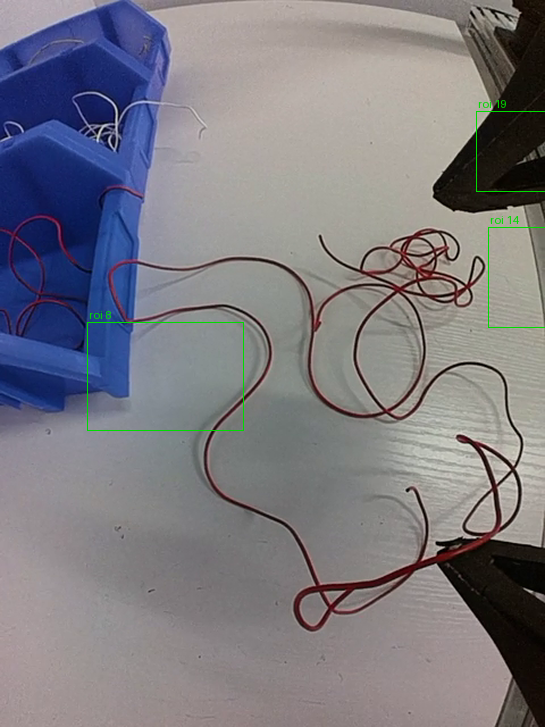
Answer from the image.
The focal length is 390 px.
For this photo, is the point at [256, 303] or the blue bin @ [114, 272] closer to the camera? The blue bin @ [114, 272] is closest.
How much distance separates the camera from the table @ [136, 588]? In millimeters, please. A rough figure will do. Approximately 199 mm.
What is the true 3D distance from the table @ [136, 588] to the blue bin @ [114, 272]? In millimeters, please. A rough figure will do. Around 189 mm.
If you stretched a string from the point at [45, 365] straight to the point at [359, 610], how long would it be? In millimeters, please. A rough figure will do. Looks like 207 mm.
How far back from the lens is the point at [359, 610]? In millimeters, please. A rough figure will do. Roughly 186 mm from the viewpoint.
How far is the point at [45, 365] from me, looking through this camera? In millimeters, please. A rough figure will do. Roughly 159 mm from the viewpoint.
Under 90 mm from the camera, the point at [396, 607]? Nope
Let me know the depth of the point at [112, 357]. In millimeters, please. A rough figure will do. I'd say 197 mm.
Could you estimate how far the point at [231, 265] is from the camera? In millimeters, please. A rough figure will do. It's about 264 mm away.
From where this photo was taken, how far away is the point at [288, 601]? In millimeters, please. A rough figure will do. Roughly 191 mm from the viewpoint.
